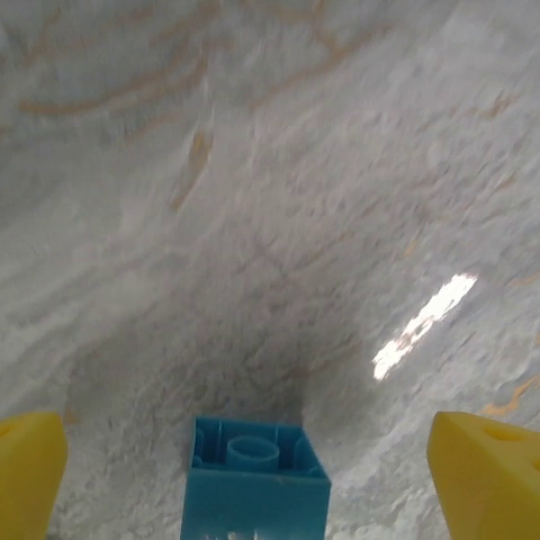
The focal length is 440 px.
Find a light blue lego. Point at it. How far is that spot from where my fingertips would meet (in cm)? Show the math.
Where the fingertips would meet: pixel (245, 436), depth ~ 9.3 cm
Light blue lego: pixel (257, 478), depth ~ 9.5 cm
Ahead = object depth - fingertip depth = 9.5 - 9.3 = 0.2 cm
Right of the fingertips ~ 0.2 cm
Down from the fingertips ~ 1.0 cm
Straight-line distance = sqrt(ahead**2 + right**2 + down**2) = sqrt(0.2**2 + 0.2**2 + 1.0**2) = 1.0 cm
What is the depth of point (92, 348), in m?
0.123
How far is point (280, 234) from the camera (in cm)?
12.5
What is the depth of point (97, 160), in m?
0.121
